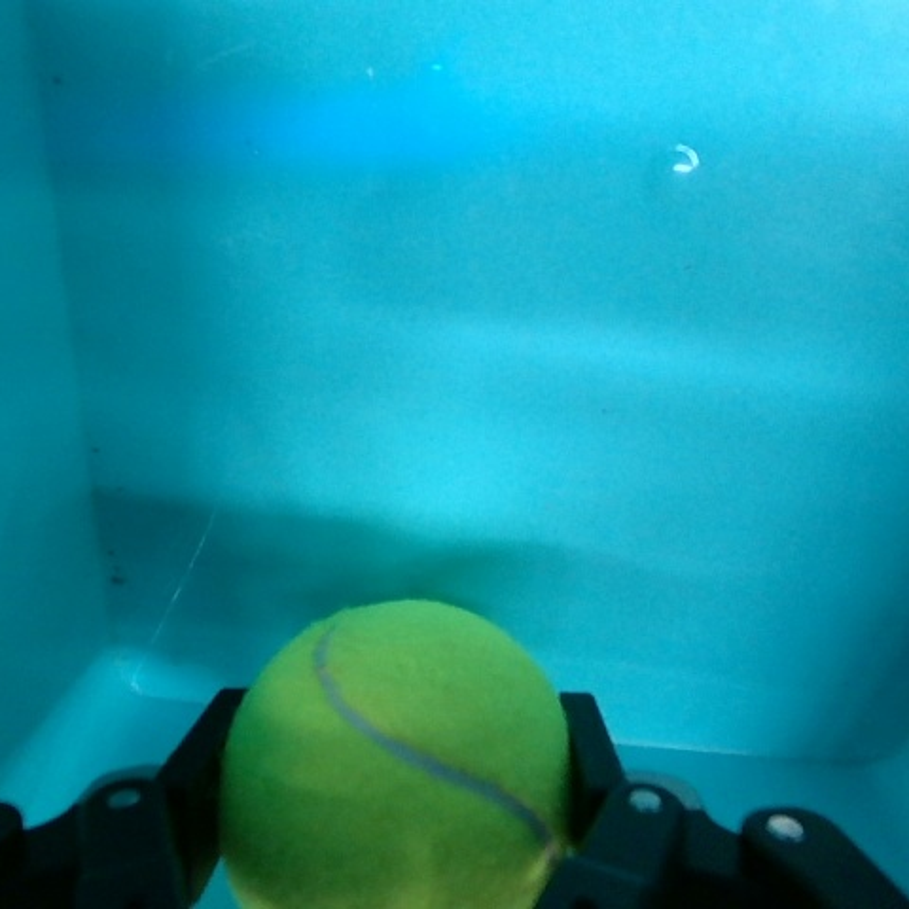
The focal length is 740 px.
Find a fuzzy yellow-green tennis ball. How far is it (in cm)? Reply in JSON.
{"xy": [398, 752], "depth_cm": 11.8}
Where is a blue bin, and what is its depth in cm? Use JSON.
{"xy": [620, 326], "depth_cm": 14.7}
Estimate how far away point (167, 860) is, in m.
0.093
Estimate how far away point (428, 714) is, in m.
0.122
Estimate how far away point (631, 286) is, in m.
0.143
